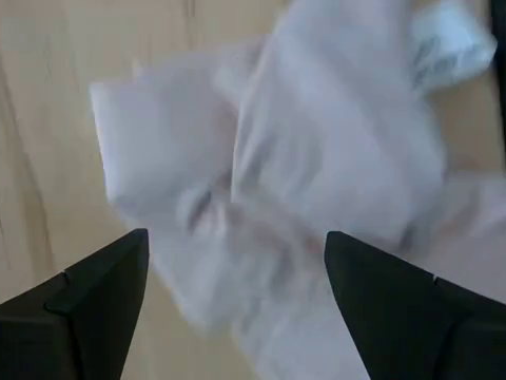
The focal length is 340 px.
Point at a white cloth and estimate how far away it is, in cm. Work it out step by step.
Location: (271, 144)
Edge pixels: (156, 268), (436, 129)
Span in pixels = √((436 - 156)² + (268 - 129)²) = 313 px
Real span ≈ 12.2 cm
Depth = focal length · real span / span in pixels = 340 · 12.2 / 313 = 13.3 cm
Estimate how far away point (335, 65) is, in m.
0.12
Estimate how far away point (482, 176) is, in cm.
15.1
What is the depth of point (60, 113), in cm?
14.8
